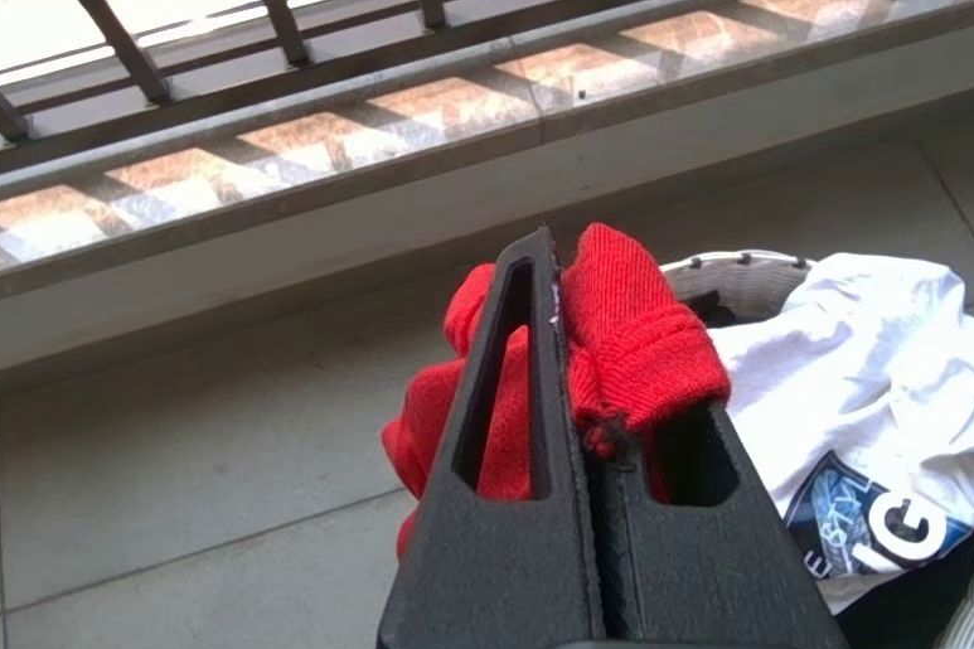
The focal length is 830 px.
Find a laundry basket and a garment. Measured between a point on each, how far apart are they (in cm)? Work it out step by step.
Laundry basket: pixel (750, 276), depth ≈ 62.6 cm
Garment: pixel (873, 434), depth ≈ 55.2 cm
Gap in the image plane ≈ 12.3 cm
Depth gap = 62.6 − 55.2 = 7.4 cm
Total distance = √(gap in the image plane² + depth gap²) = √(12.3² + 7.4²) = 14.4 cm
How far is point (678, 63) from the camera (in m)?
0.761
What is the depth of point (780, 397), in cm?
57.1
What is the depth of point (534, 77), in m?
0.760
